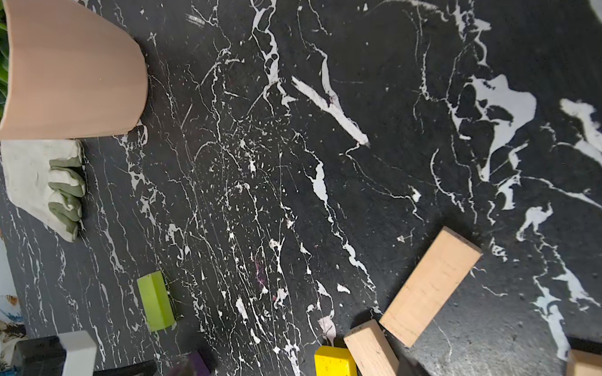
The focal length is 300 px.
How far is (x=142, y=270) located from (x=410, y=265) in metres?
0.321

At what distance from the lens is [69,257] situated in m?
0.468

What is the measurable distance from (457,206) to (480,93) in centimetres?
6.4

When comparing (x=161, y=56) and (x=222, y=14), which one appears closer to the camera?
(x=222, y=14)

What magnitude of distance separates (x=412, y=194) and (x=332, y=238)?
69mm

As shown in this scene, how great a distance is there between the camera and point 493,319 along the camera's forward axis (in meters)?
0.181

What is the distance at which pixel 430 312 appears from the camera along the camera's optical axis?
0.609ft

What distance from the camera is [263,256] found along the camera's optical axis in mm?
270

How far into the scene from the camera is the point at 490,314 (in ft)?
0.597

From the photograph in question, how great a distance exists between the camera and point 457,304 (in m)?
0.191

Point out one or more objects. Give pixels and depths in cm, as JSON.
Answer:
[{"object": "lime green block", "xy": [154, 301], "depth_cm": 33.1}]

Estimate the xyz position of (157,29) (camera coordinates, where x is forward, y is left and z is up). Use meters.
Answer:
(0.327, 0.153, 0.157)

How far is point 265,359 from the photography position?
275 millimetres

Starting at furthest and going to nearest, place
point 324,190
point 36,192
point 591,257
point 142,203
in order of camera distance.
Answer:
point 36,192, point 142,203, point 324,190, point 591,257

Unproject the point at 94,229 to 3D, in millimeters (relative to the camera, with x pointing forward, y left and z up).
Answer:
(421, 293, -56)

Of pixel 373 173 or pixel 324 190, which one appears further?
pixel 324 190

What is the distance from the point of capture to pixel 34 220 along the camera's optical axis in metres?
0.527

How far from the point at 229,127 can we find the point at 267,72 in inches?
2.40
